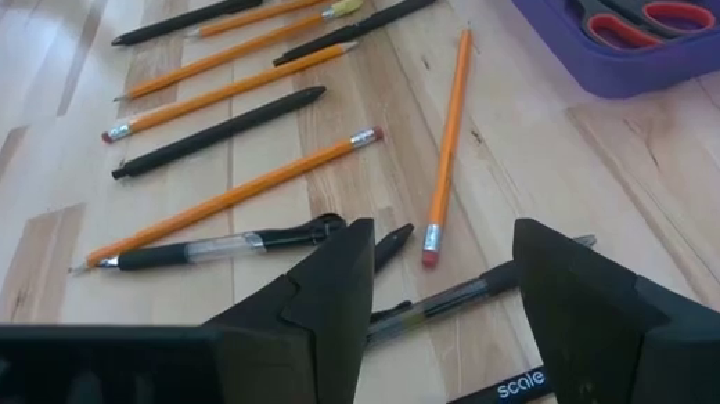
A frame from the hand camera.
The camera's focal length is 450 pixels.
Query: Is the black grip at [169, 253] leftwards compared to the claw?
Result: Yes
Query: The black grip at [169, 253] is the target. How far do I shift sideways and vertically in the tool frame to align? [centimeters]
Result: The gripper should go 13.2 cm left and 7.2 cm down.
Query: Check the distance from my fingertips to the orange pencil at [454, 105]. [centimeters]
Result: Around 17.1 cm to the orange pencil at [454, 105].
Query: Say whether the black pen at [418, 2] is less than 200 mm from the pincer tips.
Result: No
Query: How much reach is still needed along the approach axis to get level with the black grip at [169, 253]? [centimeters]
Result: 10.3 cm forward.
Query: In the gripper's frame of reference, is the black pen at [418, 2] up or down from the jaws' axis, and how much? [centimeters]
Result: In the gripper's frame, the vertical correction needed to align with the black pen at [418, 2] is 4.7 cm up.
